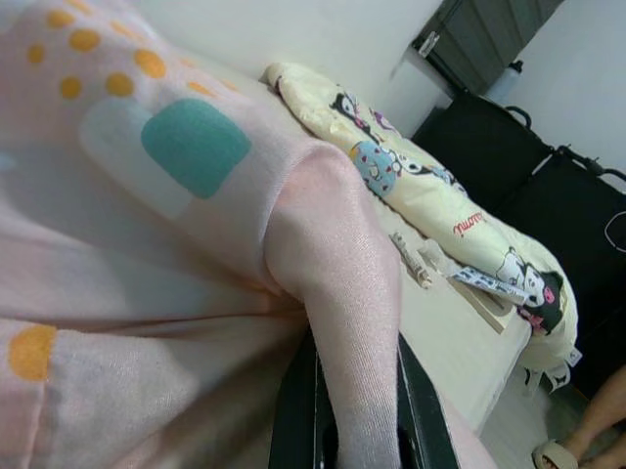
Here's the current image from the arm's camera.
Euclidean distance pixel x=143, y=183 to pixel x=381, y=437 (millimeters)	74
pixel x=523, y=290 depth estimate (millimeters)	960
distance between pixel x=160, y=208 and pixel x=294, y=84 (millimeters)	1036
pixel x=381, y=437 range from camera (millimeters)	63
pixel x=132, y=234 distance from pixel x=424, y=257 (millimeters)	819
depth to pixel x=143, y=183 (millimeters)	92
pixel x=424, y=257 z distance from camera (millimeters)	866
